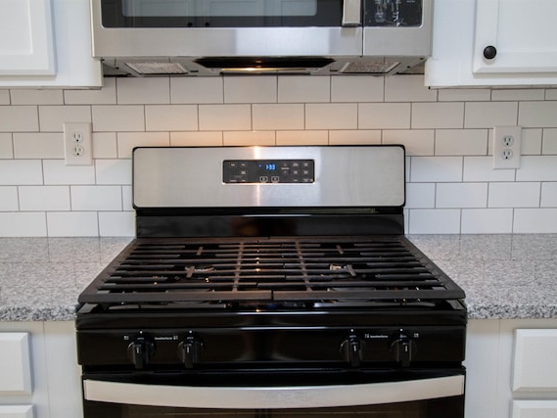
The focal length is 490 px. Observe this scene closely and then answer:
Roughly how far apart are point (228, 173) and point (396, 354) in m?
0.71

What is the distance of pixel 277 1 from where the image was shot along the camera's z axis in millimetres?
1081

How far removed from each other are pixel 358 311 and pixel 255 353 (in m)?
0.20

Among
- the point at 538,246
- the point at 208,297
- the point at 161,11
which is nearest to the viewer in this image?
the point at 208,297

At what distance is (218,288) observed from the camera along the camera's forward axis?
97cm

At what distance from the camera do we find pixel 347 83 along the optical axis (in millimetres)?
1447

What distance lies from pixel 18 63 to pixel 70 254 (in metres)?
0.49

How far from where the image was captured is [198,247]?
1.33 meters

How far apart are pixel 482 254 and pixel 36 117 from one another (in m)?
1.31

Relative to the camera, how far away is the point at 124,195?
58.4 inches

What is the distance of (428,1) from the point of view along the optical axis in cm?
110

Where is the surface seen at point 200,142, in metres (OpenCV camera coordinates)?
(-0.23, -0.20, 1.46)

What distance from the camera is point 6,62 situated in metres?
1.12

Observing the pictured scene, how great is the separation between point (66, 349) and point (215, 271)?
33 cm

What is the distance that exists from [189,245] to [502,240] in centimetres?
90

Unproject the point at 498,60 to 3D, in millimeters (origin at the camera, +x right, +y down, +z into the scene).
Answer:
(516, -348, 1161)

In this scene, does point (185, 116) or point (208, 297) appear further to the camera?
point (185, 116)

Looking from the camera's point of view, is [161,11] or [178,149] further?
[178,149]

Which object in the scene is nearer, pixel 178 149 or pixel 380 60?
pixel 380 60

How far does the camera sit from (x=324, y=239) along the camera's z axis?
1403 mm

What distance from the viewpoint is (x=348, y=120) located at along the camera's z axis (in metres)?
1.46

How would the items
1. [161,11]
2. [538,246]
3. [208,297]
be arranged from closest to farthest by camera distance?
1. [208,297]
2. [161,11]
3. [538,246]

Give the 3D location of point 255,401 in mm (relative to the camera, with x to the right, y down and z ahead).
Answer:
(-41, 347, 884)
